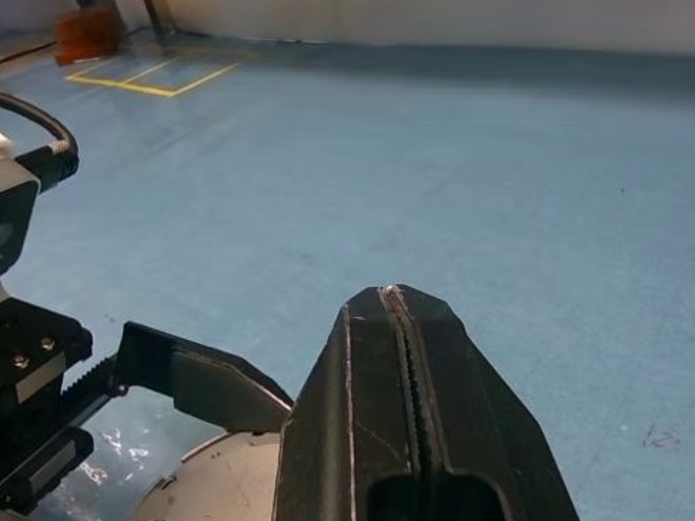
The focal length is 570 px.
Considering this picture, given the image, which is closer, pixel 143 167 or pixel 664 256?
pixel 664 256

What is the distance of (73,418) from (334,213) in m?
0.235

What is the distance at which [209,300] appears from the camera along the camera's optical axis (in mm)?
340

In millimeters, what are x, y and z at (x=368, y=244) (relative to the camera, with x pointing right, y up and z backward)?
(13, 10, -360)

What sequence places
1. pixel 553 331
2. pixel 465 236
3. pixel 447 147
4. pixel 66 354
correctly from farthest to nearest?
pixel 447 147 > pixel 465 236 > pixel 553 331 > pixel 66 354

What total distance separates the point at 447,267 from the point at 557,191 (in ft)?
0.329

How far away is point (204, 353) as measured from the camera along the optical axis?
0.196 meters

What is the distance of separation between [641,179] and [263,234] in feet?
0.819

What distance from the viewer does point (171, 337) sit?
0.200 m

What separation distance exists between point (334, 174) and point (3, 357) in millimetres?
308

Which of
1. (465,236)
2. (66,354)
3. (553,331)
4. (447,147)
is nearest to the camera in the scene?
(66,354)

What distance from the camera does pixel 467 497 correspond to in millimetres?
62

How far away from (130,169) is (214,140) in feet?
0.276

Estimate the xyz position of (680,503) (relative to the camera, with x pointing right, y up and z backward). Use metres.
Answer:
(0.117, -0.086, -0.207)

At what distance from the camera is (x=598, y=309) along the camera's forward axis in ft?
0.948

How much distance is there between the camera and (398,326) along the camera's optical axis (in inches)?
3.22

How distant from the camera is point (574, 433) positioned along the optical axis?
0.234 metres

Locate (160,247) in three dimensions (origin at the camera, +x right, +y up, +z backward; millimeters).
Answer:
(-133, 9, -396)

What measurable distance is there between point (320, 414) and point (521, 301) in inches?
9.91

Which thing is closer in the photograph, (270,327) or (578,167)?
(270,327)

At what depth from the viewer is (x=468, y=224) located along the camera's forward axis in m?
0.361

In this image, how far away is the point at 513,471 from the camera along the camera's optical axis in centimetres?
6.3

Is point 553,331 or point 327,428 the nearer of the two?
point 327,428
